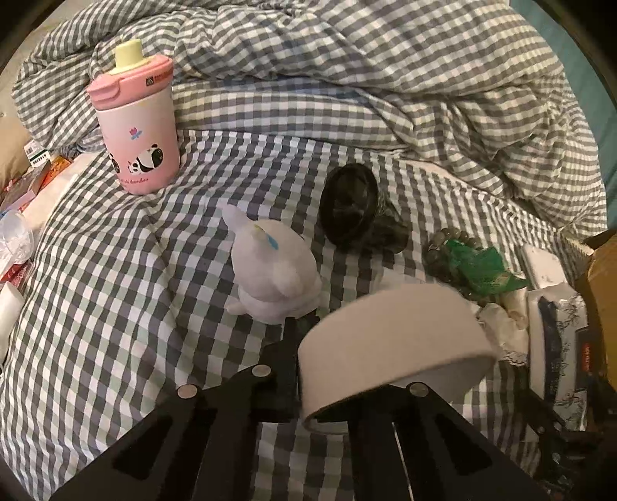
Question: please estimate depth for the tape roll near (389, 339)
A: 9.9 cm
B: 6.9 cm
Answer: B

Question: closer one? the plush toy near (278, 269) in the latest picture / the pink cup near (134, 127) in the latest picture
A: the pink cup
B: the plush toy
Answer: B

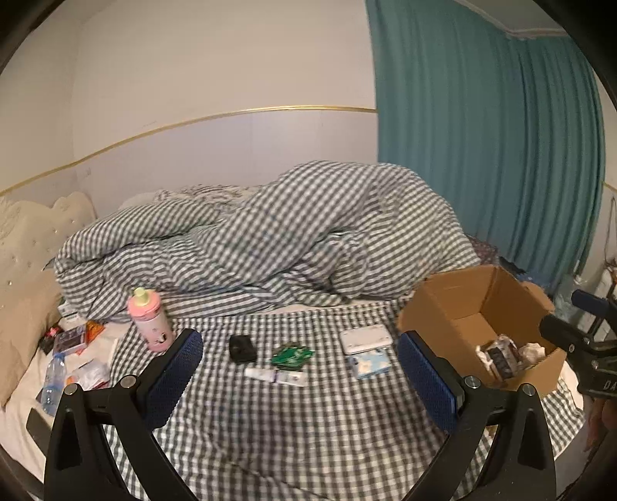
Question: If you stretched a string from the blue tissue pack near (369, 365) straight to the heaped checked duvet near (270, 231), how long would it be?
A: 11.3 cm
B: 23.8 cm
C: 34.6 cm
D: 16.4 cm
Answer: C

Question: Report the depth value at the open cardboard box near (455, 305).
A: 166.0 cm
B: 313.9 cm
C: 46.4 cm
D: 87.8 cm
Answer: C

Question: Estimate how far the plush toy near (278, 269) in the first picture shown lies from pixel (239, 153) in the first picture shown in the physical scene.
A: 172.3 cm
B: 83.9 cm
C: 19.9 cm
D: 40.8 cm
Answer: C

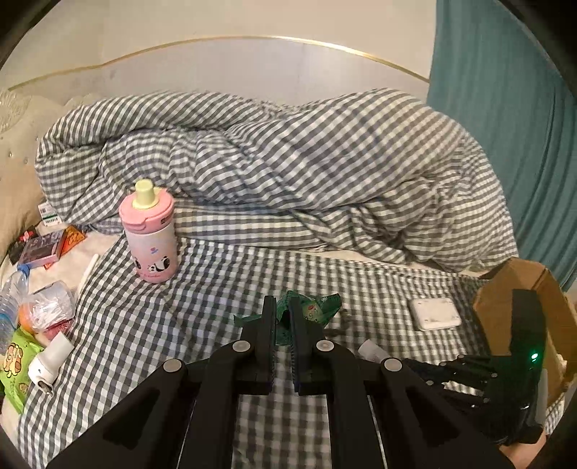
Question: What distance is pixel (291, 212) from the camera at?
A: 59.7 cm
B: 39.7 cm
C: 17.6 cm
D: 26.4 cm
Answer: B

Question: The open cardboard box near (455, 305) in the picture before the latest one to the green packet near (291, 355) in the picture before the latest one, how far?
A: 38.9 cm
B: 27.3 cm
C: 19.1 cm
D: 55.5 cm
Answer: A

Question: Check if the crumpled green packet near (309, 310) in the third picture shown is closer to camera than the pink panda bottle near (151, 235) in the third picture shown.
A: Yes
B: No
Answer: A

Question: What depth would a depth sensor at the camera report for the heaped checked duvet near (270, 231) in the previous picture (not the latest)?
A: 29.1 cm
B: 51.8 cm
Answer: B

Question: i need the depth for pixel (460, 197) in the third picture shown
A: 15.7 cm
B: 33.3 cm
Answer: B

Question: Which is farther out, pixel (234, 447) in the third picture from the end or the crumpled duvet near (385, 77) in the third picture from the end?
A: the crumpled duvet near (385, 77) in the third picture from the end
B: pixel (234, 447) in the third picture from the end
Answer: A

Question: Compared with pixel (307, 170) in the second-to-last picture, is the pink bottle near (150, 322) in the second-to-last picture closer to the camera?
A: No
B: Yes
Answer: B

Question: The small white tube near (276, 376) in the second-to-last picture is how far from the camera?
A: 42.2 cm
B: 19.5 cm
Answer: A

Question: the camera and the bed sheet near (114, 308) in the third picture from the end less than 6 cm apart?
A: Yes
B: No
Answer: B

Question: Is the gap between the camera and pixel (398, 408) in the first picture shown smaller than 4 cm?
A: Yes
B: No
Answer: B

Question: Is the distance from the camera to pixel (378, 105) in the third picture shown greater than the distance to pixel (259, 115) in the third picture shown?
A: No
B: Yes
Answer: A

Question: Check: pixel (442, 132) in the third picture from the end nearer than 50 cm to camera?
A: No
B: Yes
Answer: B

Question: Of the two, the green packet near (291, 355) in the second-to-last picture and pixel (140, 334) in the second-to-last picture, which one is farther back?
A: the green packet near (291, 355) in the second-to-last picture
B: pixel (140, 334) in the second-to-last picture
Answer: B

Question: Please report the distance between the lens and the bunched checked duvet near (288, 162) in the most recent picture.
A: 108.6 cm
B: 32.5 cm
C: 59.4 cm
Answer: B

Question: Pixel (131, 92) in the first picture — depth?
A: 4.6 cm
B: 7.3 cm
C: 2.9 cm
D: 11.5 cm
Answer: D

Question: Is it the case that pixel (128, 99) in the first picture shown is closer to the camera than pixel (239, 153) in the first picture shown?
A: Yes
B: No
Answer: A

